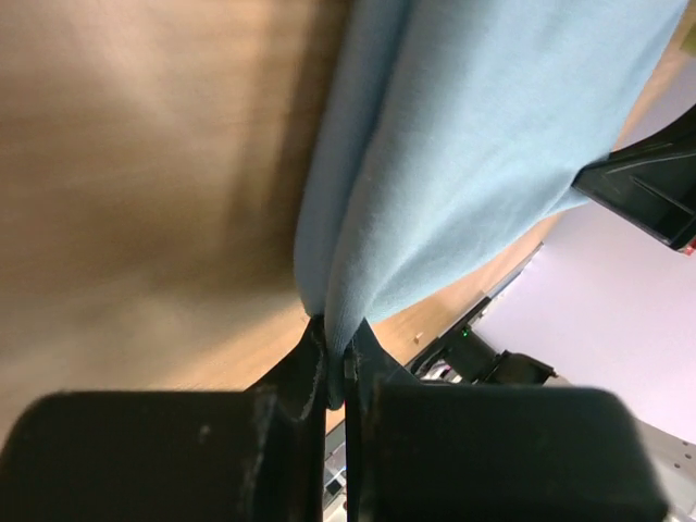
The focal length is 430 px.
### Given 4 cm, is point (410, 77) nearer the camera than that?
no

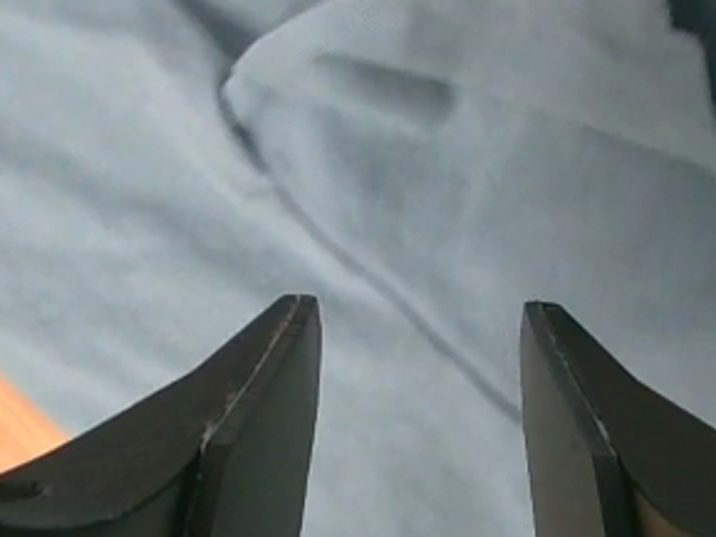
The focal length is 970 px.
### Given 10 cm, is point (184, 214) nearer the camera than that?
no

